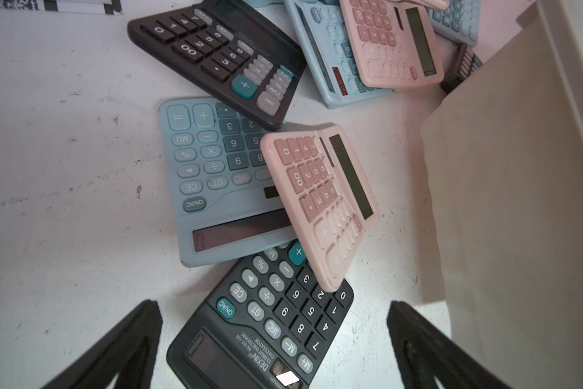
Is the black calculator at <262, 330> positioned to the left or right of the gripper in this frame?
left
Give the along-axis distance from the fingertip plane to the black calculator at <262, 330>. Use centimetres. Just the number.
5.3
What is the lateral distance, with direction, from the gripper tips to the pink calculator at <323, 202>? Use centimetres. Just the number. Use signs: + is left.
-3.2
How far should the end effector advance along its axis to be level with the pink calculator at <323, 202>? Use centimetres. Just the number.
9.7
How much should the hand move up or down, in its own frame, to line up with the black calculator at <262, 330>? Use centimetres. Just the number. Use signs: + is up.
-9.5
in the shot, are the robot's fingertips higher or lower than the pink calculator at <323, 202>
lower
